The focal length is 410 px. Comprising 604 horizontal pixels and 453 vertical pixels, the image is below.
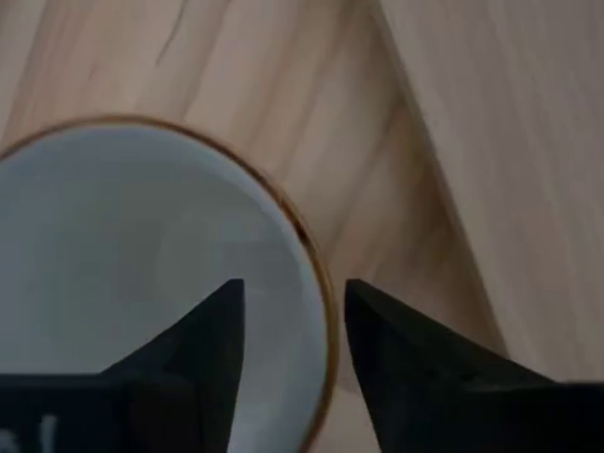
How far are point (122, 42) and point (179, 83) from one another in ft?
0.115

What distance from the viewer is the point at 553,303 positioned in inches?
5.43

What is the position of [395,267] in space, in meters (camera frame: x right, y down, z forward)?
(0.042, 0.019, 0.191)

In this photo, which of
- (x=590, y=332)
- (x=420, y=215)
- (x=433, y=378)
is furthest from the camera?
(x=420, y=215)

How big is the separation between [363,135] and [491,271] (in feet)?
0.276

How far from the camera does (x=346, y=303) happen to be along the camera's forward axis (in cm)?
10.5

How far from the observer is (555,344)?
0.138 meters

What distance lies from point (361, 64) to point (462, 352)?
15.4 centimetres

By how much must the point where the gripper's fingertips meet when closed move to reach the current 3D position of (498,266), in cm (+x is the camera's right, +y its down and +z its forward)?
(6.4, -0.7, 2.8)

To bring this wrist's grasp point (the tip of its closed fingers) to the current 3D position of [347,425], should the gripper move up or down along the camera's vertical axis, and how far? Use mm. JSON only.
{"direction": "down", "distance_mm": 74}

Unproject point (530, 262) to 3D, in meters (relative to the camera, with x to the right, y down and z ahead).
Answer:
(0.074, 0.012, 0.139)

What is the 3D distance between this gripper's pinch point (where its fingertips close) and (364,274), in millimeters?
87

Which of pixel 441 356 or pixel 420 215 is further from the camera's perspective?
pixel 420 215

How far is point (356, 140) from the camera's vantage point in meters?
0.190

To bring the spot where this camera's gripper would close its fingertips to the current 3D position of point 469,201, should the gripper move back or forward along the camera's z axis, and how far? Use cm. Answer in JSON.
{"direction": "forward", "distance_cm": 2.7}

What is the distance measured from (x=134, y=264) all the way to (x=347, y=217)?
0.096 m

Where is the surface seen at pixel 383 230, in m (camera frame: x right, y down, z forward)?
(0.036, 0.002, 0.190)

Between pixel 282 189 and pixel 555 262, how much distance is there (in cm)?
10.8

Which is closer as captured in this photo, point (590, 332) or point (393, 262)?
point (590, 332)

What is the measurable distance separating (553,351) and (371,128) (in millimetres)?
111

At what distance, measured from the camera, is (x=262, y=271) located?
168 mm

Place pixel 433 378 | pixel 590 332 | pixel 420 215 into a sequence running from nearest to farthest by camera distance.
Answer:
1. pixel 433 378
2. pixel 590 332
3. pixel 420 215

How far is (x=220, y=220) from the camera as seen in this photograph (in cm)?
16.2

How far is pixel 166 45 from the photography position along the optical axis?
190mm

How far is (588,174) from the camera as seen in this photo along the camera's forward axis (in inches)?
5.42

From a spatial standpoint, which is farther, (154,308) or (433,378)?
(154,308)

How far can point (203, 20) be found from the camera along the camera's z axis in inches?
7.45
